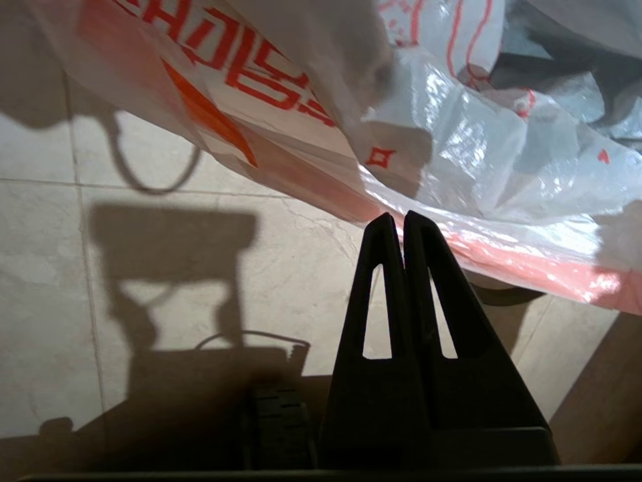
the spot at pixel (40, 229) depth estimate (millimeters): 408
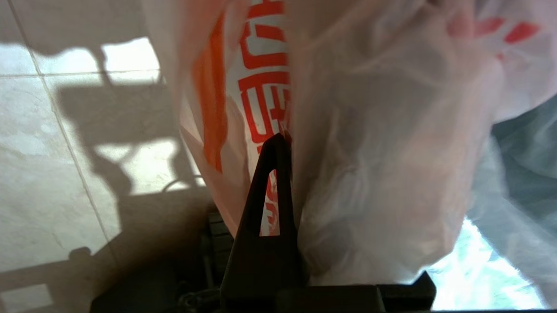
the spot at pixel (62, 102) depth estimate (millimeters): 360
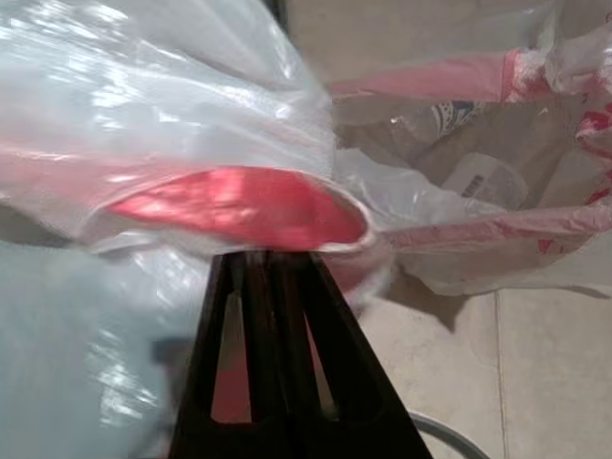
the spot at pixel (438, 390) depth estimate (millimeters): 537
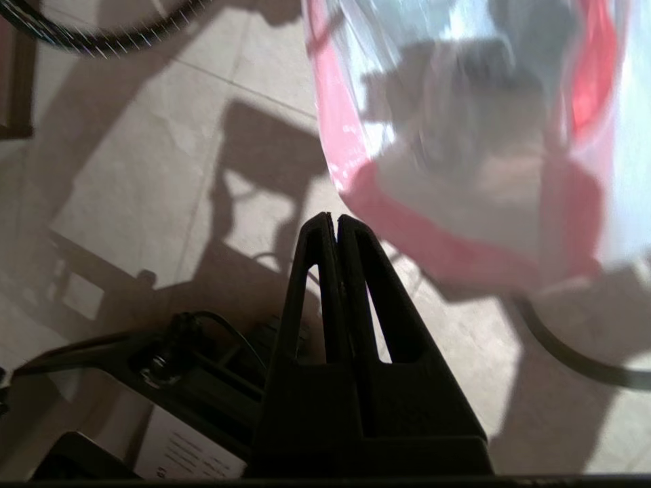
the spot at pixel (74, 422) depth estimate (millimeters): 392
